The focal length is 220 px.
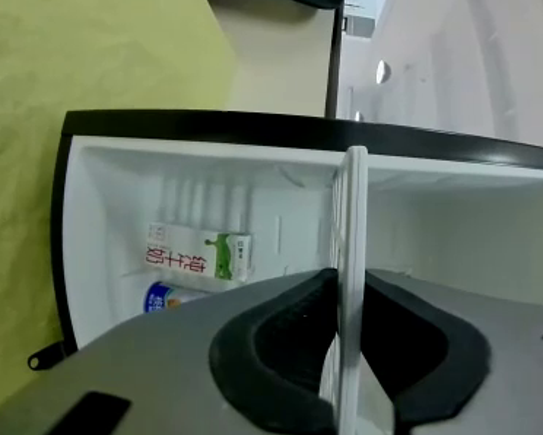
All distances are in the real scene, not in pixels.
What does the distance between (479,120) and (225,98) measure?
3276mm

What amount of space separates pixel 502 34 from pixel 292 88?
3.392 metres

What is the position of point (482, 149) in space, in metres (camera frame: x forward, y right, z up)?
(0.103, 0.146, 0.041)

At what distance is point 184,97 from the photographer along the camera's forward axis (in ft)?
1.174

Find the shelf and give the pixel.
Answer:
[353,254]

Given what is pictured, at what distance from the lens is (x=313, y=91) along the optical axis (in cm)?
49.4

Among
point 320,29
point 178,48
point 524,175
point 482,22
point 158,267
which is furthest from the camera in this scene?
point 482,22

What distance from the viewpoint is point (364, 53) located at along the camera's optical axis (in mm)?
3144

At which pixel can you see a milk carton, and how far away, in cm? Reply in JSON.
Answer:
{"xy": [194, 254], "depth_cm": 24.5}

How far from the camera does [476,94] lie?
175.7cm

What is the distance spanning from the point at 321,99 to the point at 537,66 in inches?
118.24

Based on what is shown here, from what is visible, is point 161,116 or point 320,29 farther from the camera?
point 320,29

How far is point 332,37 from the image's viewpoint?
1.560 ft

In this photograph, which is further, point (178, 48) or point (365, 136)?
point (178, 48)

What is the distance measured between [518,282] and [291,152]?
0.248 meters

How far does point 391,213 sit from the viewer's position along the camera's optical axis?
0.310 meters

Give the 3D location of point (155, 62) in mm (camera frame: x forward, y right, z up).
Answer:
(268, -182, 203)

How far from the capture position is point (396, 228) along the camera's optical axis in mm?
312

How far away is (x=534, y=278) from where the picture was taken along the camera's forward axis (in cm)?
11.4
